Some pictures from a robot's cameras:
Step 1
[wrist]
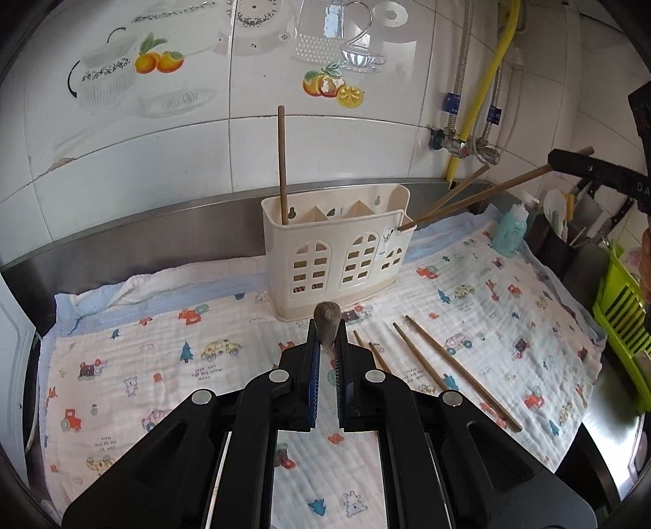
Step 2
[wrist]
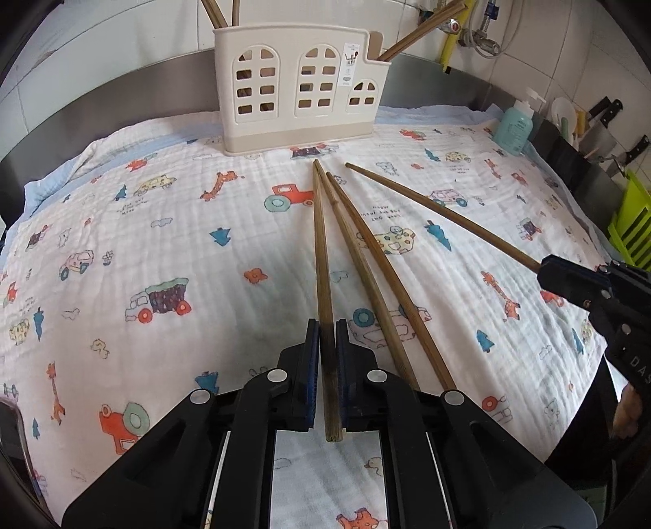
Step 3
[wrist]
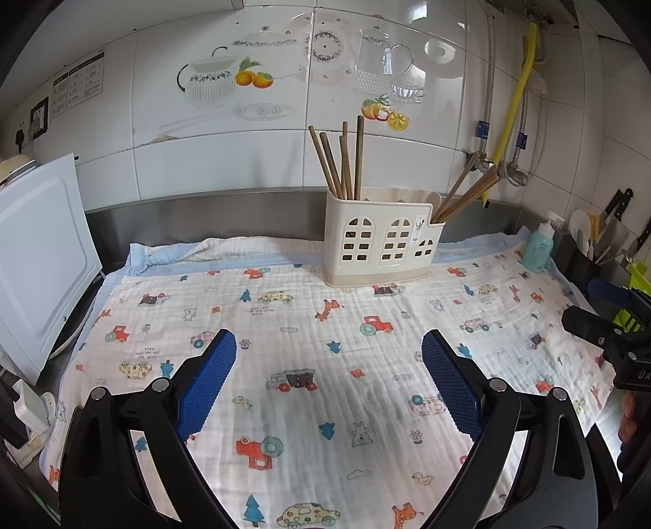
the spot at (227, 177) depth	40.9 cm
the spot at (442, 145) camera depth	45.7 cm
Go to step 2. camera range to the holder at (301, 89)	20.5 cm
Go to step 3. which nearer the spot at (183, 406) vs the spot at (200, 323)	the spot at (183, 406)
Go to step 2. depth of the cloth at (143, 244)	16.1 cm
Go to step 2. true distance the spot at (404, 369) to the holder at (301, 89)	25.5 cm
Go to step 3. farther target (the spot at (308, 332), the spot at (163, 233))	the spot at (163, 233)
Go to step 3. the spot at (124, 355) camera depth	22.5 cm
